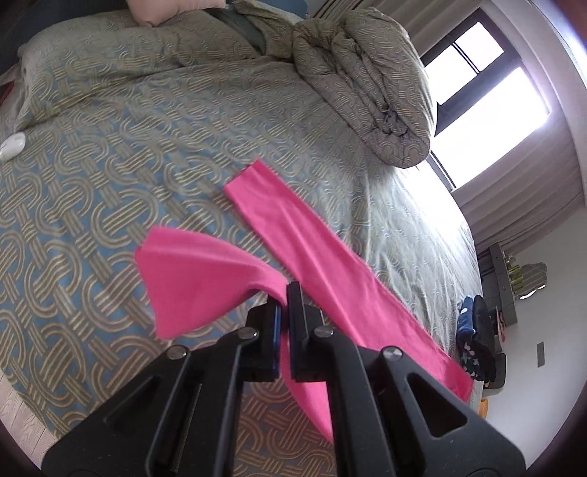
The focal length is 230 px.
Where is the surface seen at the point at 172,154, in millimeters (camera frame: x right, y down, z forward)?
(-154, -108, 270)

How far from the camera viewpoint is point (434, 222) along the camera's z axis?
0.704 meters

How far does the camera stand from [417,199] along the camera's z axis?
69.2 centimetres

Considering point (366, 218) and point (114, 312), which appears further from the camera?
point (366, 218)

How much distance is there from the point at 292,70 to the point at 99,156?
700mm

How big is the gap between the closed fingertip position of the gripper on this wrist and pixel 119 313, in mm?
157

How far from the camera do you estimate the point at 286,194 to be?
0.344 m

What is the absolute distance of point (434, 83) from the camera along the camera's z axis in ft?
4.810

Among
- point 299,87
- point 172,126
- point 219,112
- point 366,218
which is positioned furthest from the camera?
point 299,87

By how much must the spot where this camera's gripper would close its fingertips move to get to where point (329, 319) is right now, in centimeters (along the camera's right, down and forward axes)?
(6.1, 8.1, 15.3)

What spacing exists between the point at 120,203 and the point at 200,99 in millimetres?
246

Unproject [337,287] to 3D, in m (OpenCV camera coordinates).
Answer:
(0.078, 0.079, 0.314)

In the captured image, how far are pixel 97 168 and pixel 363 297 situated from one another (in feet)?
1.374

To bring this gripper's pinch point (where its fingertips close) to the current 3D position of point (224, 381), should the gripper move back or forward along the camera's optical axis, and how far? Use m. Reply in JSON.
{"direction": "back", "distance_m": 0.079}

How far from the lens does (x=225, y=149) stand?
324 mm

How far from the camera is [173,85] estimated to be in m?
0.314

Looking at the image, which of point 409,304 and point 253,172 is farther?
point 409,304

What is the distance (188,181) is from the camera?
26.8cm

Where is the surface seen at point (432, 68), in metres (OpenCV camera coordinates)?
(1.441, -1.596, 1.380)

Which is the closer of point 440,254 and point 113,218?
point 113,218

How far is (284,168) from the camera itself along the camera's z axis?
1.209 ft

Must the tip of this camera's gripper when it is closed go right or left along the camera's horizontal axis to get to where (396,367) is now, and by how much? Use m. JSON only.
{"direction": "right", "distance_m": 0.035}

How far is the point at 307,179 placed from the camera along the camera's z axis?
15.35 inches

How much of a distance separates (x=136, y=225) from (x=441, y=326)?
63.4cm

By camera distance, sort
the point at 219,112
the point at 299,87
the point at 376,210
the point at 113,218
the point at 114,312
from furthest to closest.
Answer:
the point at 299,87
the point at 376,210
the point at 219,112
the point at 113,218
the point at 114,312

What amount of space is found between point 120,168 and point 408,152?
2.365 ft

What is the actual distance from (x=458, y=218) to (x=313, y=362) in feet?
4.830
